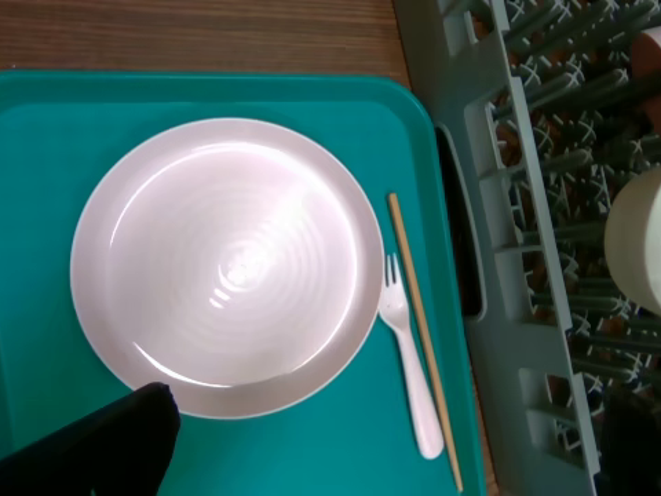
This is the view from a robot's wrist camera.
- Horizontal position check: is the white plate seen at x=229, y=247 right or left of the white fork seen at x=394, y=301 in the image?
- Left
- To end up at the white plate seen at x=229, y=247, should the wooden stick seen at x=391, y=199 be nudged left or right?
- Left
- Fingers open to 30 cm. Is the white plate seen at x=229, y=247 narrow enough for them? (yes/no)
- Yes
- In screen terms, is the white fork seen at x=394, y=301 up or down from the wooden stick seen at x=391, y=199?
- Down
